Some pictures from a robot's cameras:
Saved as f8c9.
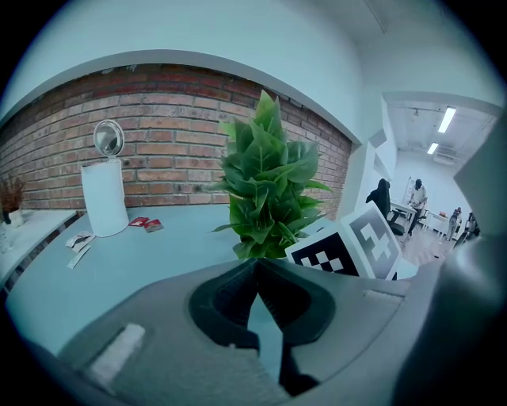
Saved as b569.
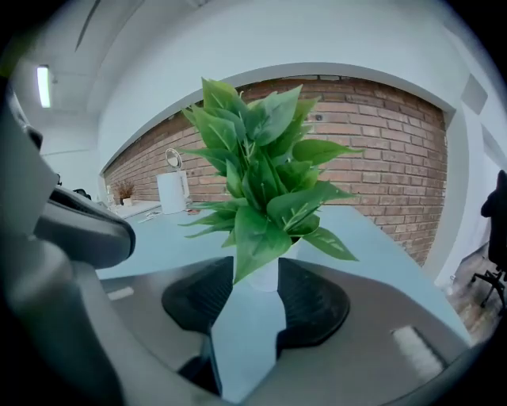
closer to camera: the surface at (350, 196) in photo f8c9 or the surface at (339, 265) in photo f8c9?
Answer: the surface at (339, 265) in photo f8c9
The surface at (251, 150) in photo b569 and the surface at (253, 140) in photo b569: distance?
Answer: roughly 1.1 cm
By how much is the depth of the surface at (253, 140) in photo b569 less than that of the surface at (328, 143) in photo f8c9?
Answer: 75.3 cm
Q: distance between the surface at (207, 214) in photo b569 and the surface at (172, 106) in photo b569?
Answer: roughly 72.6 cm
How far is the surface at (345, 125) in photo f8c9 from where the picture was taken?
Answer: roughly 73.0 cm
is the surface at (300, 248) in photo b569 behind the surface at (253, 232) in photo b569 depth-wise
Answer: yes
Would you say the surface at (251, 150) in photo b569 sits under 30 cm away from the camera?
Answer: yes
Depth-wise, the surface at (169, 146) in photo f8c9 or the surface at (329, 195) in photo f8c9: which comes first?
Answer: the surface at (169, 146) in photo f8c9
